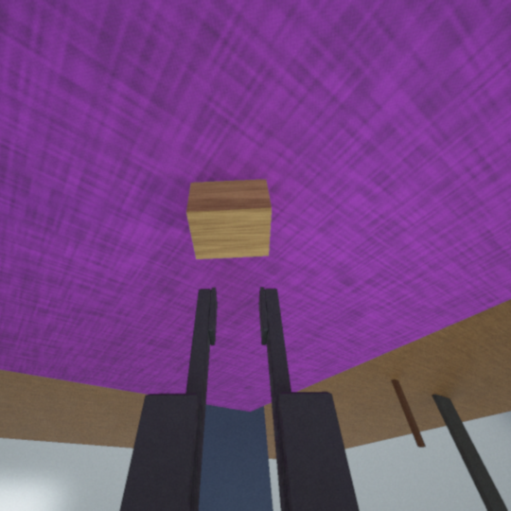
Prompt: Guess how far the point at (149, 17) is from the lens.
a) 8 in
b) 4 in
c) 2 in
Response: b)

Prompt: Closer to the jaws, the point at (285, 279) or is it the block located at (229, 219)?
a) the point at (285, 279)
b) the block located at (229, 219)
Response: b)

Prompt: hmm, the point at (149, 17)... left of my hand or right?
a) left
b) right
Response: a)

